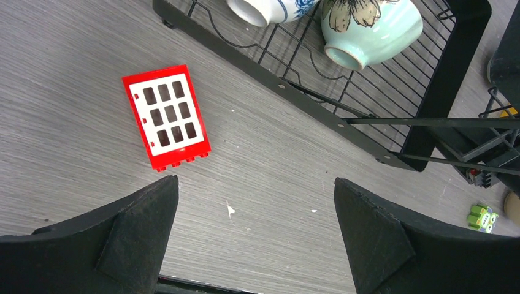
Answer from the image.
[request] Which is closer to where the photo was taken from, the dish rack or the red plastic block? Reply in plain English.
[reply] The red plastic block is nearer.
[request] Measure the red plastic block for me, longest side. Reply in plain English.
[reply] That's around 95mm.
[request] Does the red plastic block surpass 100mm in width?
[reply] no
